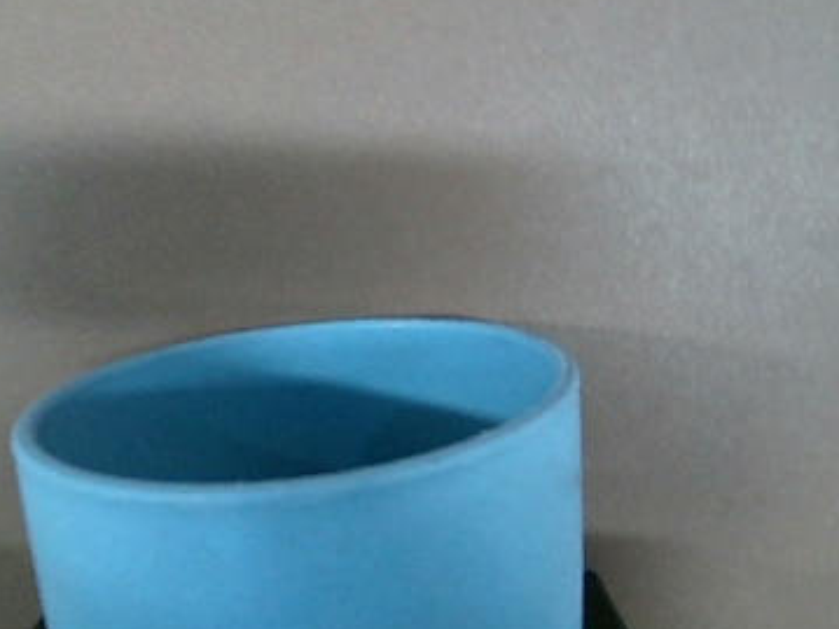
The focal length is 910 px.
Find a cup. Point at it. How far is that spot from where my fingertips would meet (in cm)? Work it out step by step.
Where the fingertips would meet: at (338, 602), depth ~ 16.4 cm
Cup: at (307, 531), depth ~ 9.7 cm
Forward = object depth - fingertip depth = 9.7 - 16.4 = -6.7 cm
Right of the fingertips ~ 0.1 cm
Down from the fingertips ~ -3.2 cm
Distance = sqrt(forward**2 + right**2 + down**2) = sqrt((-6.7)**2 + 0.1**2 + (-3.2)**2) = 7.4 cm
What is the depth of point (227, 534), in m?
0.097
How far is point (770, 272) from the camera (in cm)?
15.9
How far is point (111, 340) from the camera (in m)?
0.168
